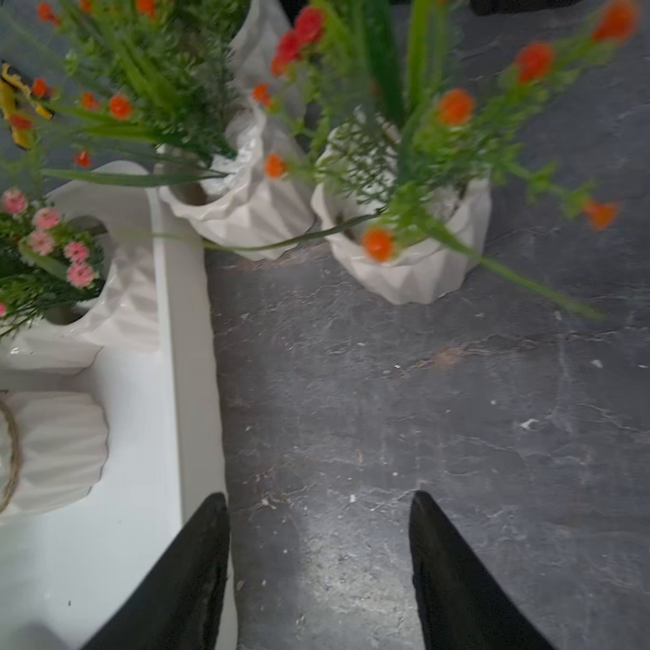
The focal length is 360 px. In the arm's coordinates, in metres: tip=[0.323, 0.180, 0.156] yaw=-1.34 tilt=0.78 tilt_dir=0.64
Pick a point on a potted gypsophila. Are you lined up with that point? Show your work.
Potted gypsophila: pixel (410, 154)
Where the gripper would land if it went straight down: (408, 459)
Error right in the image: about 0.026 m
Error up in the image: about 0.102 m
Image right, in the arm's axes = (cos(yaw), sin(yaw)) = (cos(-1.34), sin(-1.34)) = (0.229, -0.973)
Image up, in the arm's axes = (-sin(yaw), cos(yaw)) = (0.973, 0.229)
Move = error right * image right + error up * image up = 0.026 * (0.229, -0.973) + 0.102 * (0.973, 0.229) = (0.105, -0.002) m
New position = tip + move = (0.323, 0.180) + (0.105, -0.002) = (0.428, 0.178) m
Length of the move = sqrt(0.105^2 + (-0.002)^2) = 0.105 m
Lined up (within 0.02 m)? 0.105 >= 0.02, so no
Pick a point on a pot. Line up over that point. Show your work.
Pot: pixel (49, 429)
Where the gripper would land if it went straight down: (408, 459)
Error right in the image: about -0.259 m
Error up in the image: about 0.012 m
Image right, in the arm's axes = (cos(yaw), sin(yaw)) = (cos(-1.34), sin(-1.34)) = (0.229, -0.973)
Image up, in the arm's axes = (-sin(yaw), cos(yaw)) = (0.973, 0.229)
Move = error right * image right + error up * image up = -0.259 * (0.229, -0.973) + 0.012 * (0.973, 0.229) = (-0.048, 0.255) m
New position = tip + move = (0.323, 0.180) + (-0.048, 0.255) = (0.275, 0.435) m
Length of the move = sqrt((-0.048)^2 + 0.255^2) = 0.259 m
Lined up to begin with (within 0.02 m)? 0.259 >= 0.02, so no
